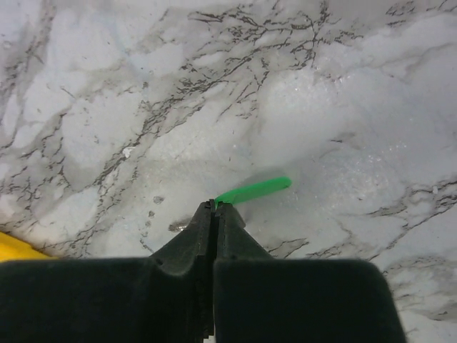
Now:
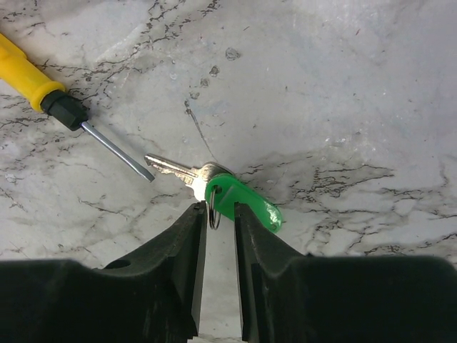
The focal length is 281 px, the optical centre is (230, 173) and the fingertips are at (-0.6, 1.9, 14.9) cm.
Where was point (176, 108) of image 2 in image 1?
[135, 246]
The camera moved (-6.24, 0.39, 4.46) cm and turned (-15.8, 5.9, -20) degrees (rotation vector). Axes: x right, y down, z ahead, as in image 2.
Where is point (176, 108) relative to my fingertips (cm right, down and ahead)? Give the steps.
In image 1: (135, 246)
Lens distortion: small
Without the rotation = (135, 246) rotated by (15.8, -5.9, 20) degrees = (97, 127)
Shift in x = 97 - 176 = -79 px
Pixels from centre = 97 - 230 = -133 px
Depth = (focal length · move right - pixels from centre · move ahead) / shift = (281 · (-6.24) - (-133) · 4.46) / (-79) = (-1753.44 - (-593.18)) / (-79) = -1160.26 / (-79) = 14.7 cm
Right of the camera = (x - centre x) · depth / focal length = (176 - 230) · 14.7 / 281 = -2.8 cm
Down from the camera = (y - centre y) · depth / focal length = (108 - 173) · 14.7 / 281 = -3.4 cm
From the fingertips = (right, down, depth) - fingertips = (-2.8, -3.4, 14.7) - (-0.6, 1.9, 14.9) = (-2.2, -5.3, -0.2) cm
Would closing now pinch that exact spot? no
